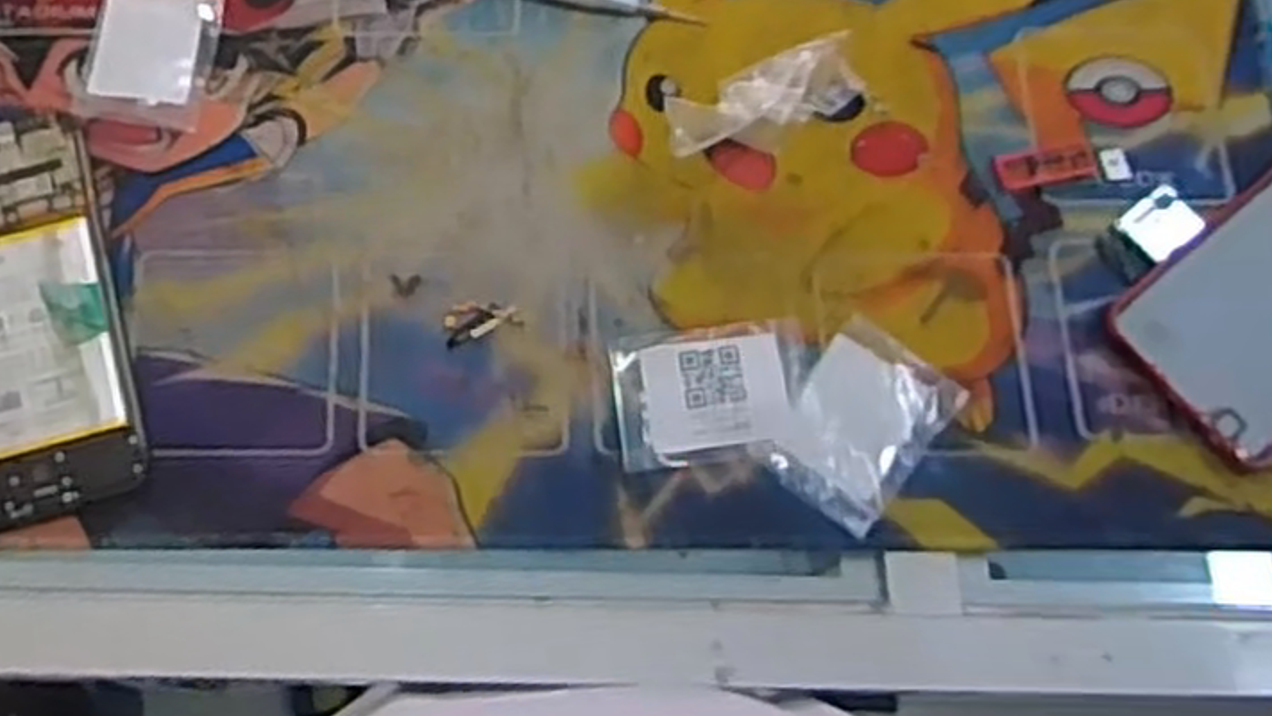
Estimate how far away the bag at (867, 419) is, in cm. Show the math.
Edges: (913, 354), (807, 503)
Actual size ≈ 6.6 cm
Size in pixels = sqrt((913 - 807)^2 + (503 - 354)^2) = 183 px
Focal length ≈ 1310 px
Depth = focal length * actual size / size in pixels = 1310 * 6.6 / 183 = 47.2 cm
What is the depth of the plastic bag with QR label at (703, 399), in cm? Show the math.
Edges: (613, 399), (792, 399)
Actual size ≈ 6.5 cm
Size in pixels = 792 - 613 = 179 px
Depth = focal length * actual size / size in pixels = 1310 * 6.5 / 179 = 47.6 cm
